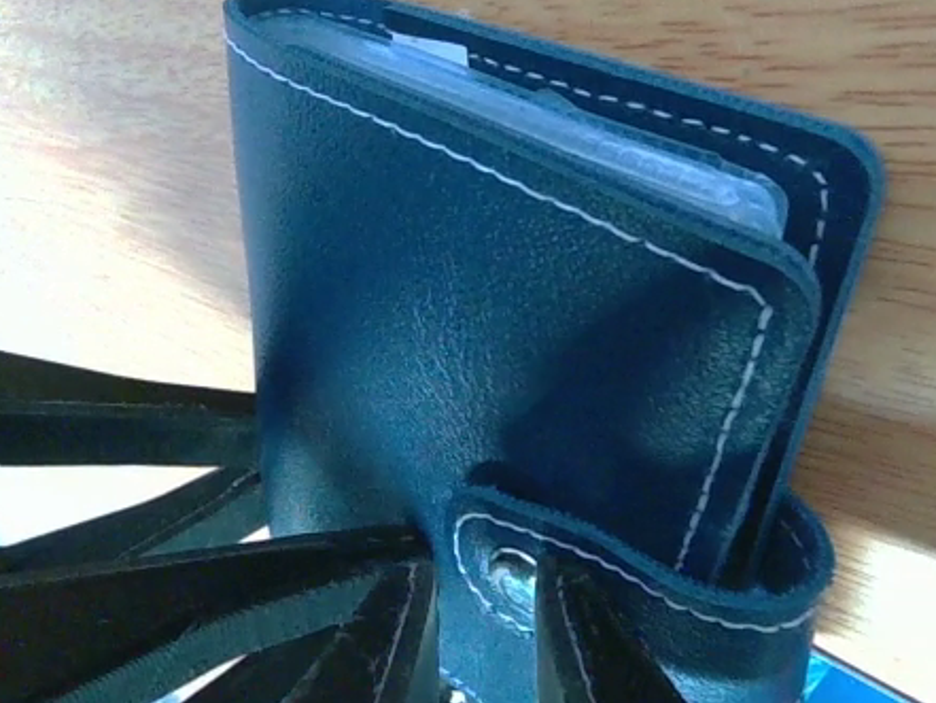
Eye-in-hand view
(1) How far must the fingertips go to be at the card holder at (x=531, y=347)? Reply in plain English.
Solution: 34 millimeters in a straight line.
